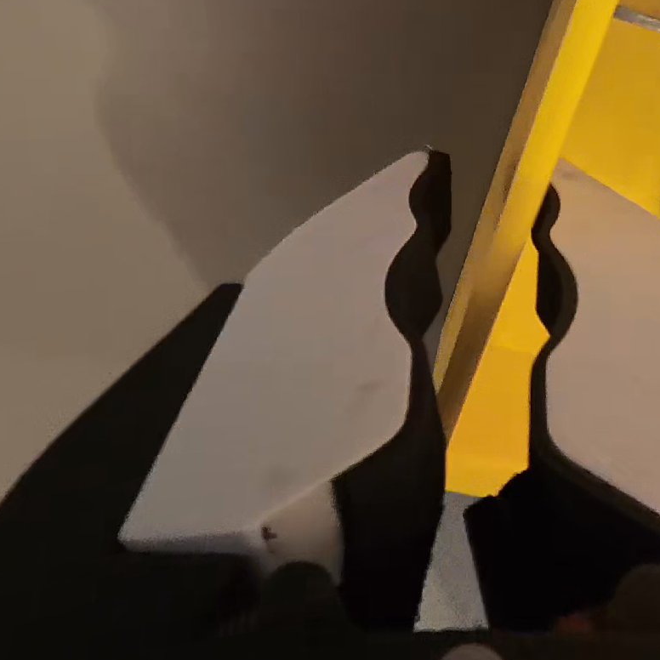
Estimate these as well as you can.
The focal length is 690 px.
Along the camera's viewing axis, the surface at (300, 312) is 9.4 cm out.
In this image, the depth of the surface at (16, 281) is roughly 25.5 cm.
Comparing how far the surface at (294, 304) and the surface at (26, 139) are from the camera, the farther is the surface at (26, 139).
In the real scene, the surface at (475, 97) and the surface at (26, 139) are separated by 13.2 cm, point to point.
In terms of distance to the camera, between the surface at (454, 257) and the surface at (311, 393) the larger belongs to the surface at (454, 257).
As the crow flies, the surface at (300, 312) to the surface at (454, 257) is 13.2 cm.
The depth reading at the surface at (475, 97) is 18.3 cm.
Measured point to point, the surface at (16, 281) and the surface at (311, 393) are 19.9 cm apart.
